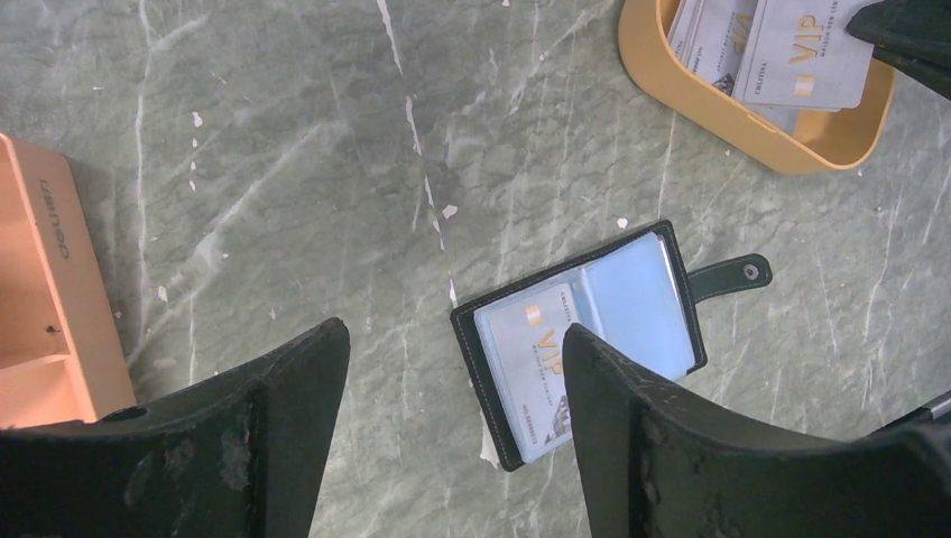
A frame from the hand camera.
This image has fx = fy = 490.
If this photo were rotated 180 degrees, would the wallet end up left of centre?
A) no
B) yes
B) yes
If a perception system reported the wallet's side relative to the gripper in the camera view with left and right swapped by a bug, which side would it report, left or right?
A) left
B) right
A) left
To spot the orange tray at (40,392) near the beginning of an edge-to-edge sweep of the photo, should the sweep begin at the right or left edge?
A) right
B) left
B) left
